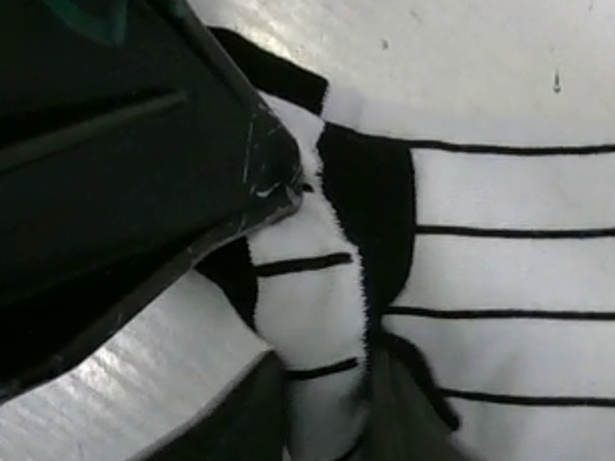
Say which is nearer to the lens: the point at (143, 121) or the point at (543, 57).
The point at (143, 121)
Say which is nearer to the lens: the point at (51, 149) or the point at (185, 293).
The point at (51, 149)
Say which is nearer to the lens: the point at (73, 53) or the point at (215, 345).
The point at (73, 53)
